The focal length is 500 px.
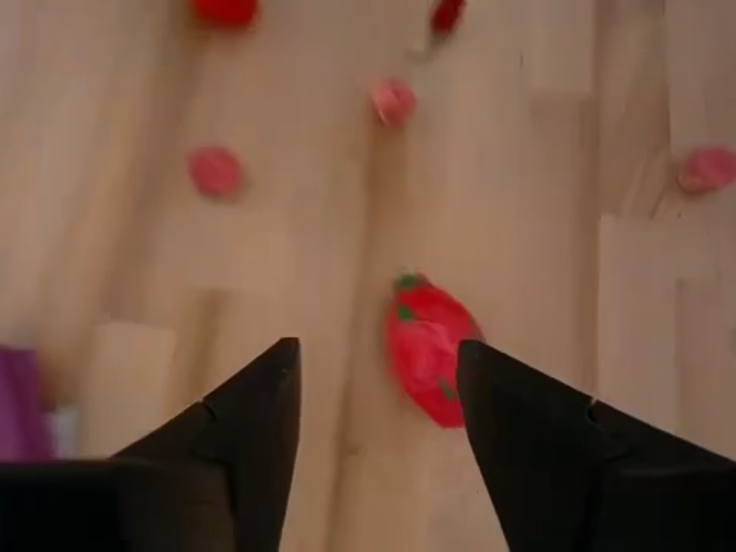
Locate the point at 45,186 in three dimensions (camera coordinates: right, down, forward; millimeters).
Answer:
(-186, -52, 272)

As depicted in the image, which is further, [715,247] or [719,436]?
[715,247]

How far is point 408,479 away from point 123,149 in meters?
0.246

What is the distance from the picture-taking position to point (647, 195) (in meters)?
0.314

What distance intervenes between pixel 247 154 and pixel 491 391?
0.792 feet

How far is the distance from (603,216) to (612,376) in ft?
0.310

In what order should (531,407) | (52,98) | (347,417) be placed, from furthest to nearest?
(52,98)
(347,417)
(531,407)

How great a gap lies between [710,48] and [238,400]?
1.344 ft

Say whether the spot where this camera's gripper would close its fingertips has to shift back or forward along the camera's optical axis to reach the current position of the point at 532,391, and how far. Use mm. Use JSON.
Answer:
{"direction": "back", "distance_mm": 29}

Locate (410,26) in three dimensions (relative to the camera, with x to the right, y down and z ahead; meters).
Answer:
(0.027, -0.162, 0.326)

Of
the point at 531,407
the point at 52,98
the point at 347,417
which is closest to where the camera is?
the point at 531,407

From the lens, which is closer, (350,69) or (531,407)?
(531,407)

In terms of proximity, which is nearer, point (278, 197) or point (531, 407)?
point (531, 407)

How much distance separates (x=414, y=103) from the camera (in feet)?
1.023

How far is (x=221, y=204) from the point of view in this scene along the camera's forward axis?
282 millimetres

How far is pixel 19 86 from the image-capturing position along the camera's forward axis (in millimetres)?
286

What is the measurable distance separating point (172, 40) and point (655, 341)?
1.120 ft

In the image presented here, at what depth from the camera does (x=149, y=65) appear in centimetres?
29.9

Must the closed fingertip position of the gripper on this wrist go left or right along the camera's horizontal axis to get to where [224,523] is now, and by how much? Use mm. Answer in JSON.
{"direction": "left", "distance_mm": 19}

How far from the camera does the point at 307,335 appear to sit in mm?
269

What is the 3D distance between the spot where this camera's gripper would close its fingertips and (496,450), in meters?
0.031

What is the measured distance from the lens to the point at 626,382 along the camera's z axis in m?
0.284

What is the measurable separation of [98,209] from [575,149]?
28.8cm

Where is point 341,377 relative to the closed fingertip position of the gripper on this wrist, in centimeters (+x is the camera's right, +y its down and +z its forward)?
(-1.7, 3.5, 15.6)

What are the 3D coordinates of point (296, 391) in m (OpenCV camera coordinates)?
(-0.014, 0.022, 0.095)

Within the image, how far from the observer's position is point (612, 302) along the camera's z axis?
294 millimetres

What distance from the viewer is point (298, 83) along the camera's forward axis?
1.006 feet
